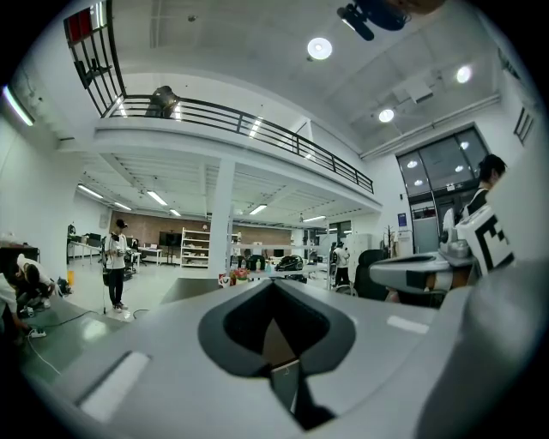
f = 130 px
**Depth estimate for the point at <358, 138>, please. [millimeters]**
3825 millimeters.

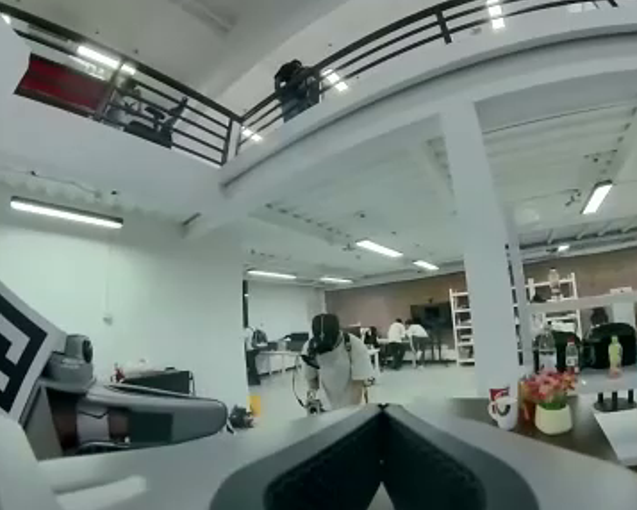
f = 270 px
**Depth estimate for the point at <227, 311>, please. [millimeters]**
3847 millimeters.

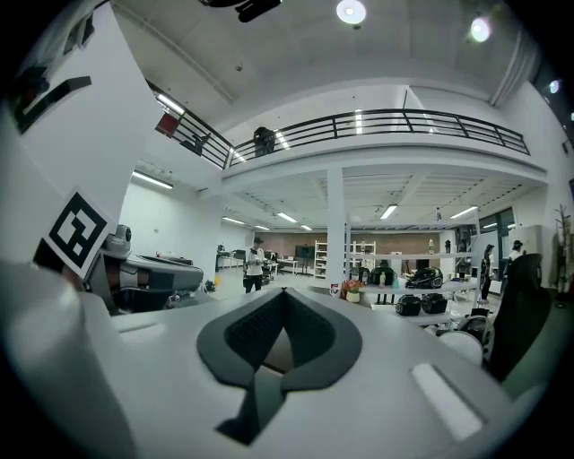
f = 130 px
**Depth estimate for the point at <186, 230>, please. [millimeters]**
3030 millimeters.

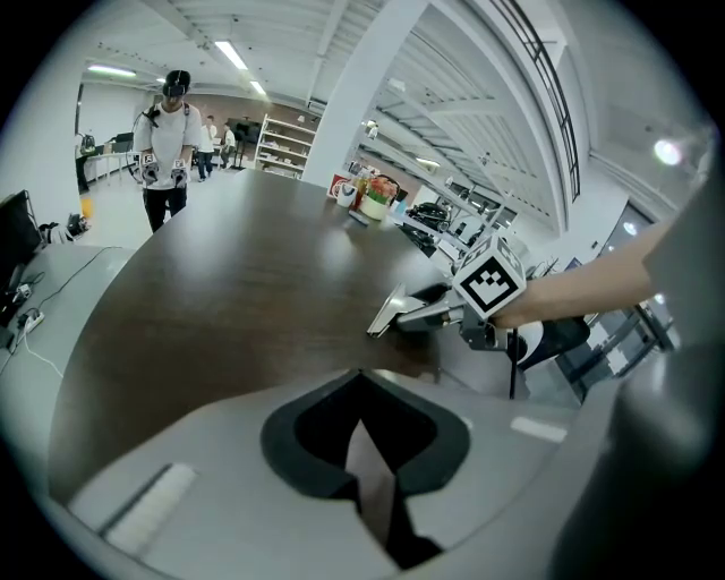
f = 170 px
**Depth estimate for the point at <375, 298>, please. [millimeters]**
311 millimeters.

